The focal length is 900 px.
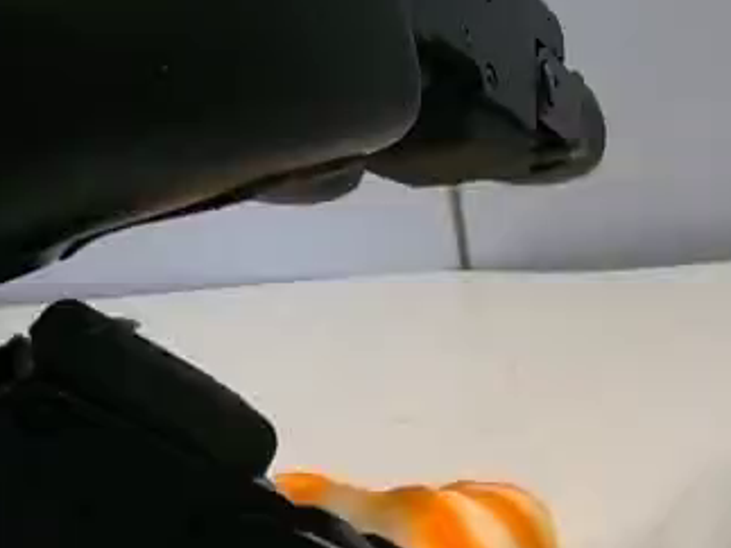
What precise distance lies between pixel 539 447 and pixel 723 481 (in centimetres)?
7.4

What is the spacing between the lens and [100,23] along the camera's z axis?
0.210ft

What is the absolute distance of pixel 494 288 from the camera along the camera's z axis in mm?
550

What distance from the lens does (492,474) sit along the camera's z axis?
1.108 ft

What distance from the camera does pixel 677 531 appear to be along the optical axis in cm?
28.2

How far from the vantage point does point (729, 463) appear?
31.5cm

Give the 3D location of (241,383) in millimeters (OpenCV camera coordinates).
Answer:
(-64, 58, 466)

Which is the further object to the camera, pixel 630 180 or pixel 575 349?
pixel 630 180

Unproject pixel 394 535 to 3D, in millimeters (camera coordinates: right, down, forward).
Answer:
(8, 68, 227)

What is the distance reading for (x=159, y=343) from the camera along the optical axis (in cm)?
55.1

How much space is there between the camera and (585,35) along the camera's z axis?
0.510 meters

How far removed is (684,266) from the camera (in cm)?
54.5

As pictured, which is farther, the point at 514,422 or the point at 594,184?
the point at 594,184

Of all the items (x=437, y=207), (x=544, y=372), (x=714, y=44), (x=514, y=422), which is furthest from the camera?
(x=437, y=207)

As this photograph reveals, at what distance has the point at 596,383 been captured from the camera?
0.398 m

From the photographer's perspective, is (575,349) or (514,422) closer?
(514,422)

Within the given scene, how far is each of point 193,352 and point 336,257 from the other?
0.127 meters

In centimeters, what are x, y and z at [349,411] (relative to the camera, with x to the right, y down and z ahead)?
(-0.7, 6.4, 41.5)

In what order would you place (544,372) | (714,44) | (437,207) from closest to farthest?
(544,372), (714,44), (437,207)

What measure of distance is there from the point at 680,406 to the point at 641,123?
0.701 ft

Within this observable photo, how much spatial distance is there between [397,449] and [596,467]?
8.5 cm

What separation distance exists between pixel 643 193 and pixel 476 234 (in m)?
0.106

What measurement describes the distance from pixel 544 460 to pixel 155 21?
11.86 inches
